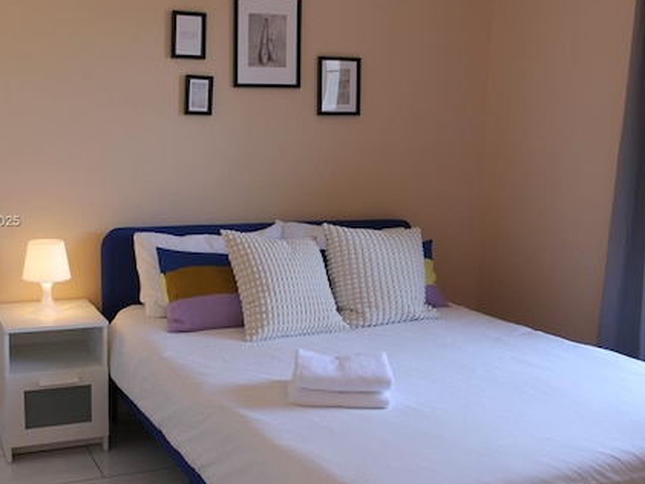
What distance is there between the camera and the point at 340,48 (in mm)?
4361

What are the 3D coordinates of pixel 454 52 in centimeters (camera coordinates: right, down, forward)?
(73, -105, 466)

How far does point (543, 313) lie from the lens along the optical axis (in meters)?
4.48

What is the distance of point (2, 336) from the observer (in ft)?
11.4

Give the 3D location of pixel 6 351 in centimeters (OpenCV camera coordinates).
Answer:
(-130, 45, 348)

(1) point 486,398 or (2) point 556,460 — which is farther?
(1) point 486,398

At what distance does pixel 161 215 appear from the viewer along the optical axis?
406 centimetres

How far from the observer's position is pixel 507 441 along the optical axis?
2.37 m

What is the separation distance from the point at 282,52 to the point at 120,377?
70.0 inches

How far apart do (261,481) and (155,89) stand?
7.33 feet

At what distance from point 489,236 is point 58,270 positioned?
2413 millimetres

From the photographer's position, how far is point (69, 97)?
150 inches

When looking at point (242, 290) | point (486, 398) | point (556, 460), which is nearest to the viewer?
point (556, 460)

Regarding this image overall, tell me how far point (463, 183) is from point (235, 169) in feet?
4.54

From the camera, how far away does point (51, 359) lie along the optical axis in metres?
3.67

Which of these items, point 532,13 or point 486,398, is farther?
point 532,13

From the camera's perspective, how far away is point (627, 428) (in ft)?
8.27

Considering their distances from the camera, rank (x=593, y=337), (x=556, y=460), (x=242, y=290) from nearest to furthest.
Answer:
(x=556, y=460) → (x=242, y=290) → (x=593, y=337)

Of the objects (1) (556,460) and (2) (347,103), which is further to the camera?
(2) (347,103)

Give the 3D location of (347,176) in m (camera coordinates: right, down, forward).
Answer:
(0.13, -0.35, 4.48)

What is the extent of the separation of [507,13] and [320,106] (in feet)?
3.91

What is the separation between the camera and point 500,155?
4723 millimetres

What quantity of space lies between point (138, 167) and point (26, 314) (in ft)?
2.80
